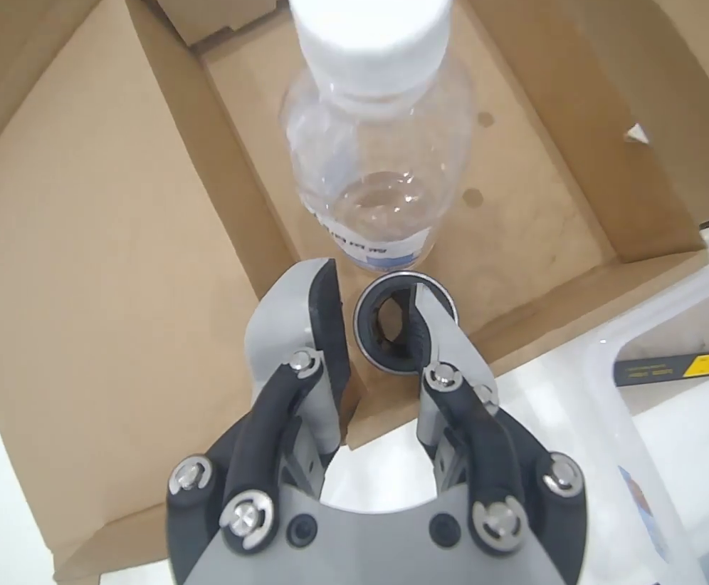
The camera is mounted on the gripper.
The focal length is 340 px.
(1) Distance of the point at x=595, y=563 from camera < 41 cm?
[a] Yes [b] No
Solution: [a]
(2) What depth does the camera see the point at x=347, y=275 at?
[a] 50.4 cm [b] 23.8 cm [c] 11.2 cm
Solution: [b]
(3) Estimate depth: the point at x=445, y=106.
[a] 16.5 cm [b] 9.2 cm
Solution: [b]
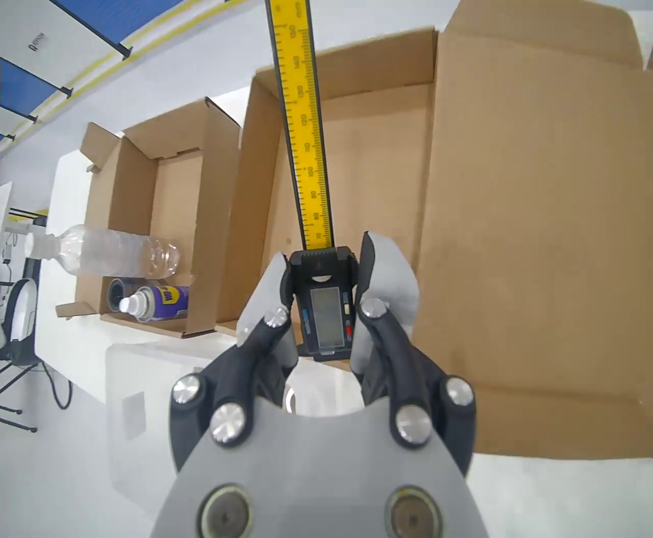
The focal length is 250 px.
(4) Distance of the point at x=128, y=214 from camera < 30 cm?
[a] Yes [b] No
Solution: [b]
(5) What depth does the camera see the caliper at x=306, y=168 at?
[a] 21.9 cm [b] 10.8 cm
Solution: [b]
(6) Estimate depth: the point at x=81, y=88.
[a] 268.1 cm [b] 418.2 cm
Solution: [a]
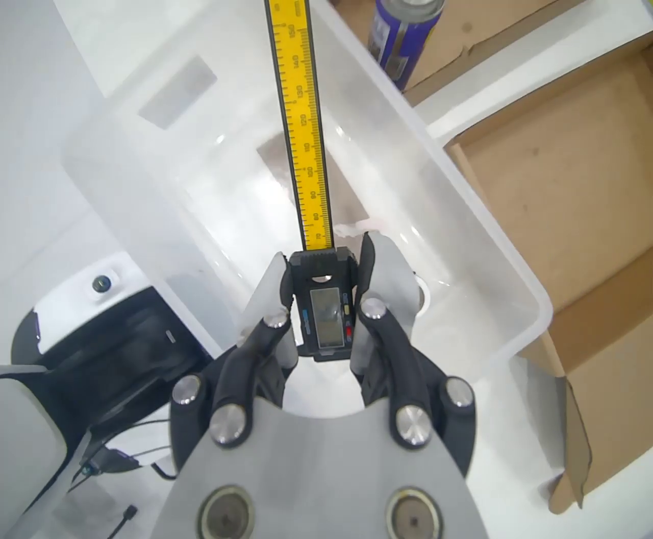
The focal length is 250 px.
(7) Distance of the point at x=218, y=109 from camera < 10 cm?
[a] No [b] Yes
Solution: [a]
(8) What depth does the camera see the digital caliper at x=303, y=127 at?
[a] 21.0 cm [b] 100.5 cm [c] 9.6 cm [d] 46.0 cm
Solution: [c]
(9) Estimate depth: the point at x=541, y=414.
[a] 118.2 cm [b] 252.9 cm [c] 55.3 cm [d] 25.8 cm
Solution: [d]
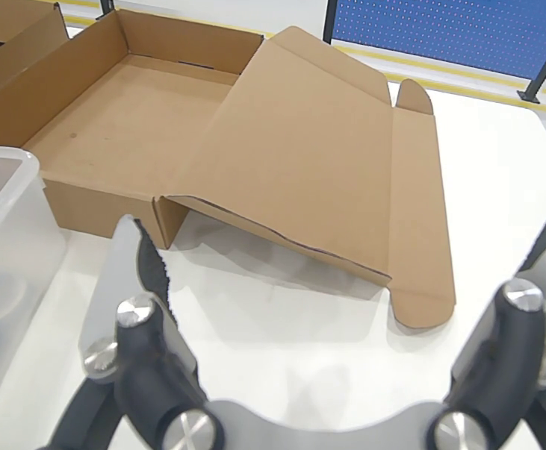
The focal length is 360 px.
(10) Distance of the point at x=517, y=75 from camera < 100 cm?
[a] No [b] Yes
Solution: [a]
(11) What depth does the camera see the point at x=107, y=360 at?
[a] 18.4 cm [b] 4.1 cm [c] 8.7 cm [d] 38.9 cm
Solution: [c]
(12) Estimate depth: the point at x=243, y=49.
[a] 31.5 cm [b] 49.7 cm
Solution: [b]
